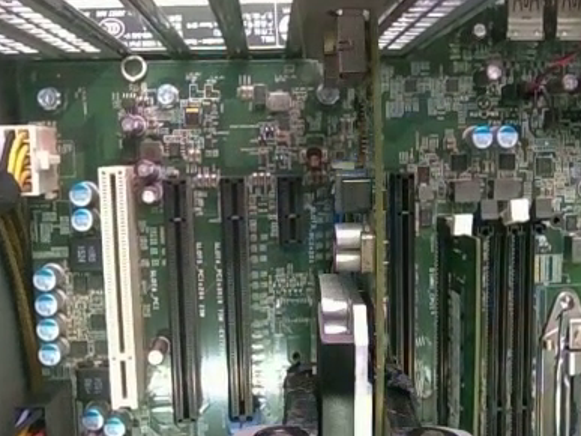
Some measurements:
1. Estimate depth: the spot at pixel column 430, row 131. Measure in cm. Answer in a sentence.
The camera is 22.0 cm from the spot at pixel column 430, row 131.
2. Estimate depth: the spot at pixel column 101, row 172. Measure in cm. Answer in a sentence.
The camera is 20.5 cm from the spot at pixel column 101, row 172.
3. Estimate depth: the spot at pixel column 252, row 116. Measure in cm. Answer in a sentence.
The camera is 21.7 cm from the spot at pixel column 252, row 116.
